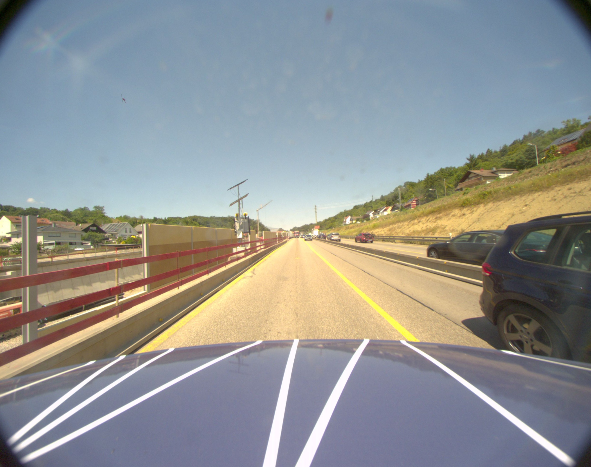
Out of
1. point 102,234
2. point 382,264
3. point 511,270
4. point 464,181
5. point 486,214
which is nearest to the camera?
point 511,270

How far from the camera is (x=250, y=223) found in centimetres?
1817

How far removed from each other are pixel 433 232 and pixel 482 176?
57.9 metres

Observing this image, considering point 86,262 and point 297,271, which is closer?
point 297,271

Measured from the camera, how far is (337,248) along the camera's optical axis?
830 inches

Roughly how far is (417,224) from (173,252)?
34082 mm

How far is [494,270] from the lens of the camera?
115 inches

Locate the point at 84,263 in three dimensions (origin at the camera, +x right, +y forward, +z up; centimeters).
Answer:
(-2962, 2891, -385)

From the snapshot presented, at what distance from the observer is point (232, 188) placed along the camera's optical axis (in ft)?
57.6

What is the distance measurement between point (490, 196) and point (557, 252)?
31.2 meters

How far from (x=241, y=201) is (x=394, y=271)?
13.7 metres

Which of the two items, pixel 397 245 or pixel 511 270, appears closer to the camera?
pixel 511 270

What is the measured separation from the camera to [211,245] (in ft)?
66.0

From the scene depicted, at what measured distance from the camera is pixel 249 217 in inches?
717

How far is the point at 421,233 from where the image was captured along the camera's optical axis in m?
29.4

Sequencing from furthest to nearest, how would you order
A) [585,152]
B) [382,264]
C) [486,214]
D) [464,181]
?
[464,181] > [585,152] > [486,214] > [382,264]

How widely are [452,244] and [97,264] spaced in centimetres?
4238

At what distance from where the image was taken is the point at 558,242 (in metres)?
2.03

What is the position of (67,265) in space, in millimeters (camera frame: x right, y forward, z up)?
(-29599, 26822, -3902)

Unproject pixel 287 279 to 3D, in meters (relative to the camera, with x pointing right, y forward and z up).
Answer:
(-0.35, 7.72, -1.63)

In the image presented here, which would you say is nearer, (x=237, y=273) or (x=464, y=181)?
(x=237, y=273)

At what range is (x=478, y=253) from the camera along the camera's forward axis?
2.91m

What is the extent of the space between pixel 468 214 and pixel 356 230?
136 ft
